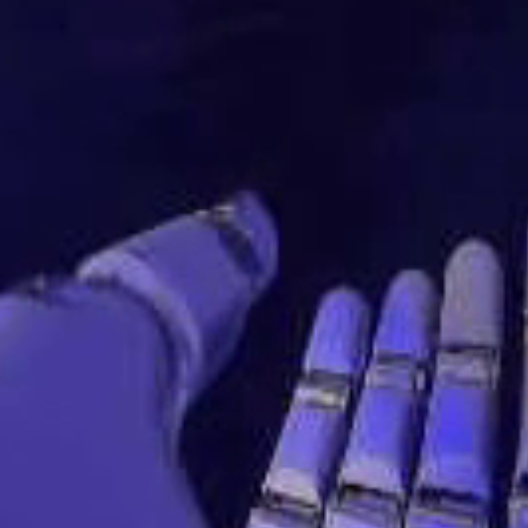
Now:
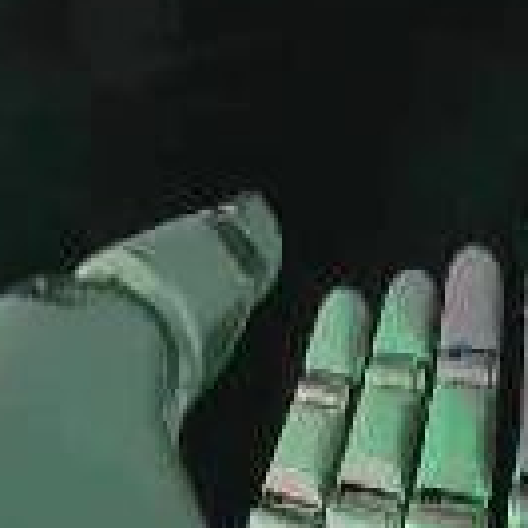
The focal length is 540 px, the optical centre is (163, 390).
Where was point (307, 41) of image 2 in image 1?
[316, 27]
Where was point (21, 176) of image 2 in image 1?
[32, 158]
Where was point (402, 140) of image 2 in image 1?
[409, 127]
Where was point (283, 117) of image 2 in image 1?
[291, 102]
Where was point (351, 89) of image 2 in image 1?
[358, 75]
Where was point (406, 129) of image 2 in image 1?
[413, 116]
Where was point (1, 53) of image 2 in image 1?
[12, 36]
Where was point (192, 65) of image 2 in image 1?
[201, 49]
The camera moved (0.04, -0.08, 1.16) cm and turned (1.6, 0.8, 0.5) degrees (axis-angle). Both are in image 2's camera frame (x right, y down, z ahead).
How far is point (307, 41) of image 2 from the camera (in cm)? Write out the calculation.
Same point in image 1: (316, 27)
Lens distortion: too large to triangulate
Depth by eye ≈ 68.9 cm
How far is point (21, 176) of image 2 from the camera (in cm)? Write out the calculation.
Same point in image 1: (32, 158)
Lens distortion: too large to triangulate
Depth by eye ≈ 85.0 cm
